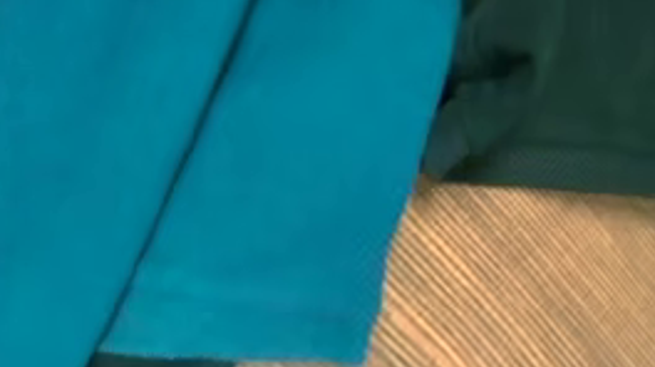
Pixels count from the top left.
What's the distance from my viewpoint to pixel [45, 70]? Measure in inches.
8.1
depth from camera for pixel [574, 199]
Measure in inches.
11.0
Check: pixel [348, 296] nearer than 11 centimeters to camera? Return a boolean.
False
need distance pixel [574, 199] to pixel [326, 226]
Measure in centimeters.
10.0
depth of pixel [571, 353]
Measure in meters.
0.273
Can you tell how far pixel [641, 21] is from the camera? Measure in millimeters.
281
